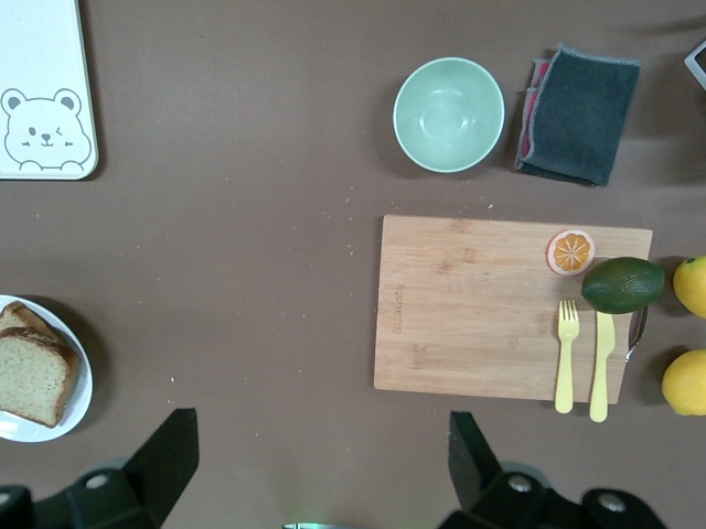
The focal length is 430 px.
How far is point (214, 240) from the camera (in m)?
0.565
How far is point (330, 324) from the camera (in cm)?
58.0
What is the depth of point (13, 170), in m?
0.555
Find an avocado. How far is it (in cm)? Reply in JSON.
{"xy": [623, 284], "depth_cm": 47.2}
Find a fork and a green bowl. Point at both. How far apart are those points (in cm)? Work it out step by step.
Fork: at (565, 353), depth: about 54.9 cm
Green bowl: at (449, 116), depth: about 49.6 cm
Gap across the image: about 33.0 cm
Depth gap = 54.9 - 49.6 = 5.3 cm
Distance = sqrt(gap across the image^2 + depth gap^2) = sqrt(33.0^2 + 5.3^2) = 33.4 cm
